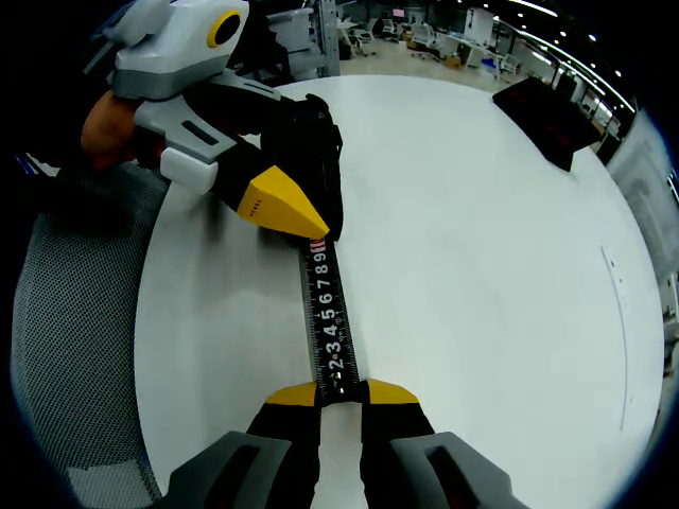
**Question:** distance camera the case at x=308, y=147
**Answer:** approximately 0.116 m

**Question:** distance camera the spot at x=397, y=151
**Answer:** approximately 0.206 m

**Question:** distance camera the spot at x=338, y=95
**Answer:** approximately 0.271 m

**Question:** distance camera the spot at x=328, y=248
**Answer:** approximately 0.139 m

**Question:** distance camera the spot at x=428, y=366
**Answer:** approximately 0.128 m

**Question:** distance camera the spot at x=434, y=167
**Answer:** approximately 0.197 m

